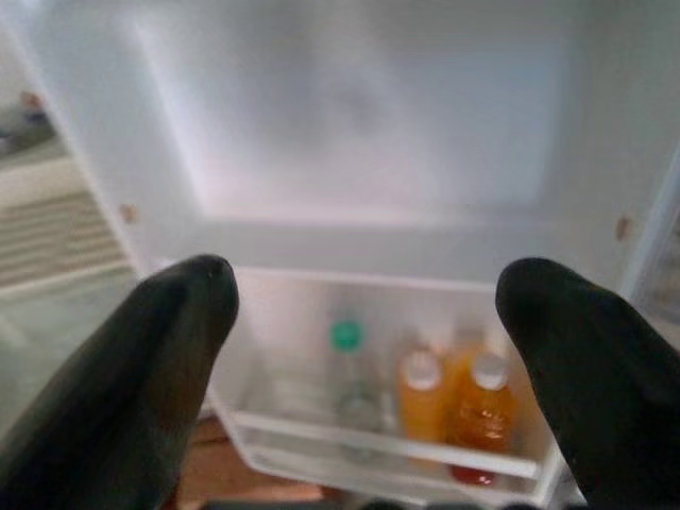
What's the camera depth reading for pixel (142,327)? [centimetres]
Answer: 6.5 cm
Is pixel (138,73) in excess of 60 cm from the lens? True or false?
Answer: false
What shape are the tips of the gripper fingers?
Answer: The gripper fingertips are rounded.
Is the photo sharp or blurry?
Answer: Blurry
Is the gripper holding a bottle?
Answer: No, it's empty
